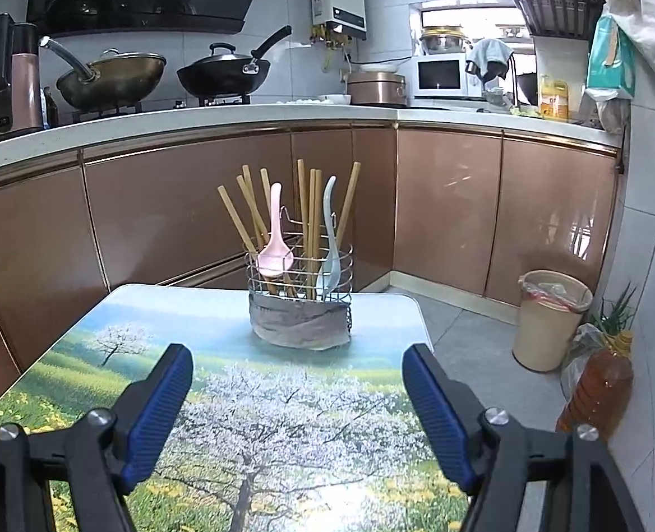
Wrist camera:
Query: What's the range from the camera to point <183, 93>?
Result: Roughly 1.116 metres from the viewpoint.
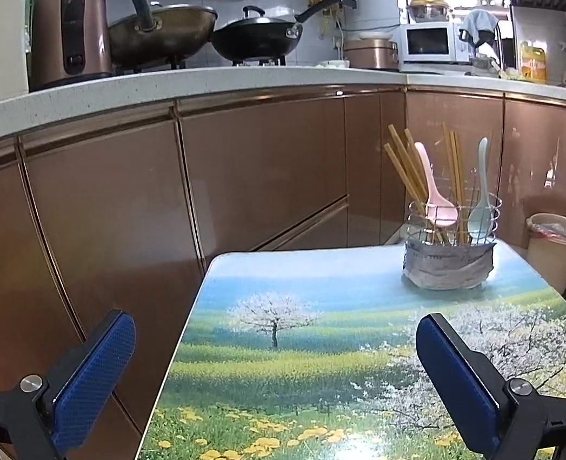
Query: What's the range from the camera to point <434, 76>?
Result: Roughly 1.183 metres from the viewpoint.
